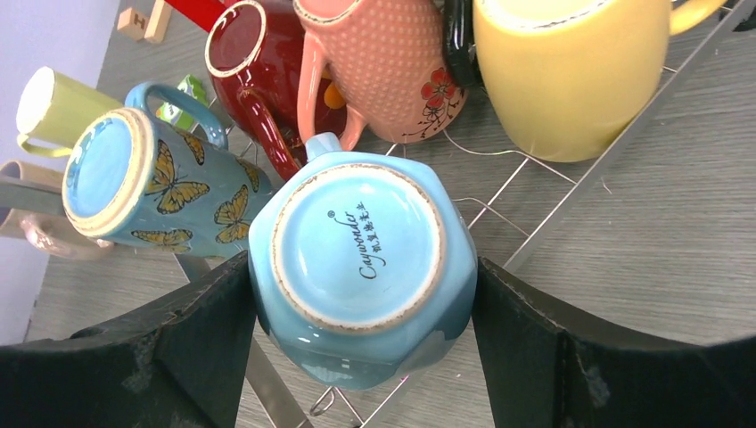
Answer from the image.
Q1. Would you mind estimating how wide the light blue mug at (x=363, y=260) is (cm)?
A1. Approximately 6.8 centimetres.

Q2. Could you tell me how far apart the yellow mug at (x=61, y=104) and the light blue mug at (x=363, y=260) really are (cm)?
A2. Approximately 50.0 centimetres.

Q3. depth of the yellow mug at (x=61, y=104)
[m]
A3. Approximately 0.431 metres.

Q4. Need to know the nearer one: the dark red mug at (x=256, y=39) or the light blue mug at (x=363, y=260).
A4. The light blue mug.

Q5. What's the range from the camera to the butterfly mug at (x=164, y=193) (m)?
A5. Approximately 0.227 metres.

